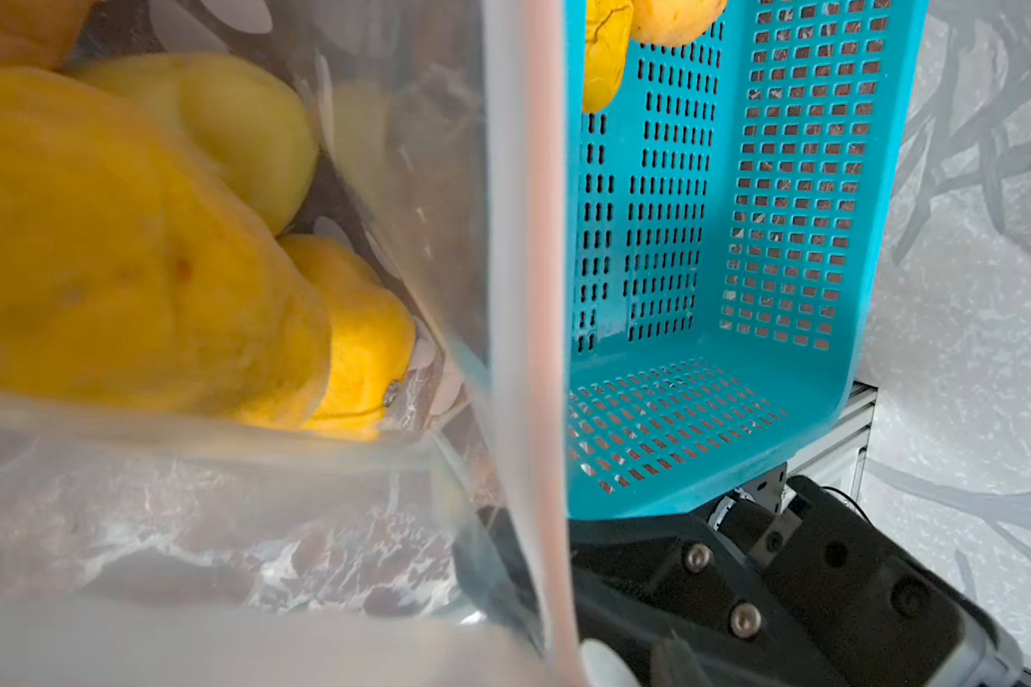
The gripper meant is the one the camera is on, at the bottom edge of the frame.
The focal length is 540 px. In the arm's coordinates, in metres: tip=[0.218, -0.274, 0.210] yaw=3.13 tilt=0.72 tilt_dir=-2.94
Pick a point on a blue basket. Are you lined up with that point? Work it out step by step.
Blue basket: at (730, 170)
Going straight down, the gripper lands at: (328, 426)
Offset right in the image ~ 0.302 m
Offset up in the image ~ 0.075 m
Image right, in the arm's axes = (cos(yaw), sin(yaw)) = (cos(3.13), sin(3.13)) = (-1.000, 0.012)
Image up, in the arm's axes = (-sin(yaw), cos(yaw)) = (-0.012, -1.000)
Move = offset right * image right + offset up * image up = 0.302 * (-1.000, 0.012) + 0.075 * (-0.012, -1.000) = (-0.303, -0.071) m
Target = tip + move = (0.218, -0.274) + (-0.303, -0.071) = (-0.085, -0.345) m
Distance to move = sqrt((-0.303)**2 + (-0.071)**2) = 0.311 m
Lined up (within 0.02 m)? 0.311 >= 0.02, so no
